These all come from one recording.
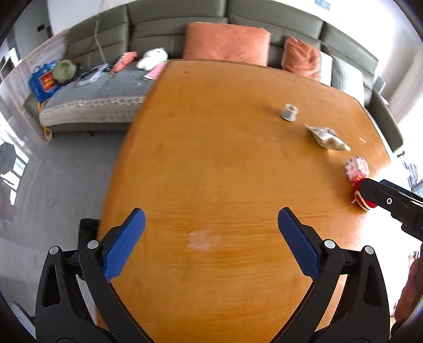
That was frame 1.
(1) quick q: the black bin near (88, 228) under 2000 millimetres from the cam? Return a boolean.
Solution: true
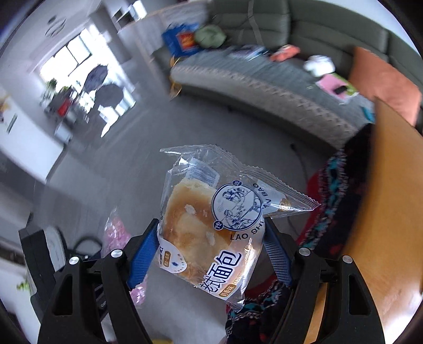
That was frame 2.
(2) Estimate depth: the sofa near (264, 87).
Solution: Looking through the camera, the sofa near (264, 87) is about 717 millimetres away.
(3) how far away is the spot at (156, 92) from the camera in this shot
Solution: The range from the camera to the spot at (156, 92) is 1585 millimetres.
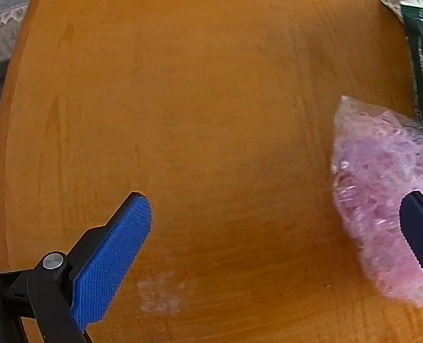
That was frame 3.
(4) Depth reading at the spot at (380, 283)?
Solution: The distance between the camera and the spot at (380, 283) comes out to 149 millimetres.
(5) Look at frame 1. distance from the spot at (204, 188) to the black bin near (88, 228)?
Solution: The vector from the spot at (204, 188) to the black bin near (88, 228) has a length of 782 millimetres.
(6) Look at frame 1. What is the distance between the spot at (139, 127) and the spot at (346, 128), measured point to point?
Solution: The vector from the spot at (139, 127) to the spot at (346, 128) has a length of 508 millimetres.
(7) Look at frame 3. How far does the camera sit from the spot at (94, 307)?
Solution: Relative to the camera, the spot at (94, 307) sits at a depth of 78 millimetres.
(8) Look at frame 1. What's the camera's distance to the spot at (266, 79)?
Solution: The spot at (266, 79) lies at roughly 388 millimetres from the camera.
